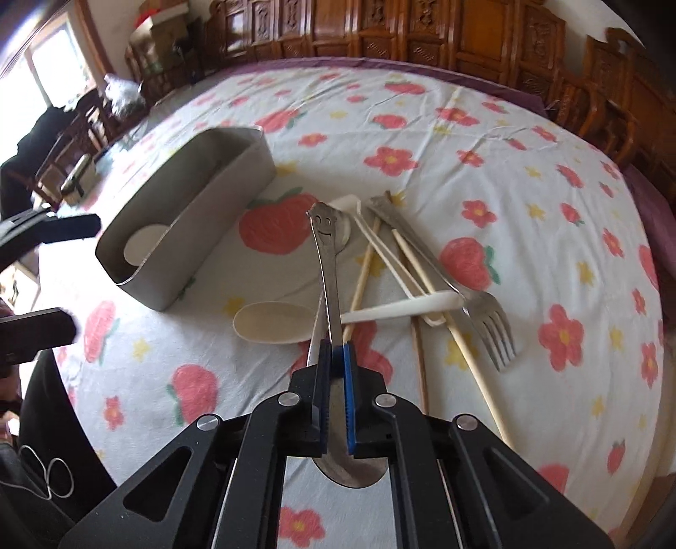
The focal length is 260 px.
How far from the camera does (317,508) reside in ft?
0.395

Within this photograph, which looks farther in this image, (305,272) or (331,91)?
(331,91)

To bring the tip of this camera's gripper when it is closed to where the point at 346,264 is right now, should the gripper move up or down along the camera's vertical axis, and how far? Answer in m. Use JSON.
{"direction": "up", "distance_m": 0.052}

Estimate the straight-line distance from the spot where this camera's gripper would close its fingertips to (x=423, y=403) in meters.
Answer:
0.069

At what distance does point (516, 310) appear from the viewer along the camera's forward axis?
0.166 metres

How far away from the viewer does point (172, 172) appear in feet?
0.817

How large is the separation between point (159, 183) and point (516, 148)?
1.529 ft

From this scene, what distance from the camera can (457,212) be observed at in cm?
21.4

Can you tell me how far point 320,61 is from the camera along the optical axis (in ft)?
2.824

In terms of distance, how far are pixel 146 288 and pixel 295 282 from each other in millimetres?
126

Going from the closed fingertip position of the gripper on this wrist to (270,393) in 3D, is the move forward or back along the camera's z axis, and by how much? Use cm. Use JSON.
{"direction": "forward", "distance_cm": 3.2}

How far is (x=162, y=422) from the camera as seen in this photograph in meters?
0.154

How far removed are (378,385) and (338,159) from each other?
0.823ft

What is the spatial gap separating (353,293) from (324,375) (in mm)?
101

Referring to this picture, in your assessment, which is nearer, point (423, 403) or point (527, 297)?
point (423, 403)

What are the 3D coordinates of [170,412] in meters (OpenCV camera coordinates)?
(-0.131, 0.101, 0.158)

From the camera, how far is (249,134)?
24.3 cm

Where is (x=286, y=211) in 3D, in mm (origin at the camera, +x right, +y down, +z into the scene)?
(-47, -70, 237)

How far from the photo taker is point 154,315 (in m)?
0.201

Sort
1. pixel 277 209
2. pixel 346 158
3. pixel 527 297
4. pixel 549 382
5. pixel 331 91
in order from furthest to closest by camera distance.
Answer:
pixel 331 91
pixel 346 158
pixel 277 209
pixel 527 297
pixel 549 382

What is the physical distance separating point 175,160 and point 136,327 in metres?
0.199

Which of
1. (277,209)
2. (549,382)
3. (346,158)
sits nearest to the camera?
(549,382)

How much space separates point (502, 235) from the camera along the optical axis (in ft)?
0.649

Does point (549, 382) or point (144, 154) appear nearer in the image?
point (549, 382)

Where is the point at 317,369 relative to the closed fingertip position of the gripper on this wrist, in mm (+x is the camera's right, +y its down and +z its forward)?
(-9, -3, -31)

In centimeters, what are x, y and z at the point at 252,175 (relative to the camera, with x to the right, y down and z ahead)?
(-8.3, -10.8, 23.2)

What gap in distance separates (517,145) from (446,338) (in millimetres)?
316
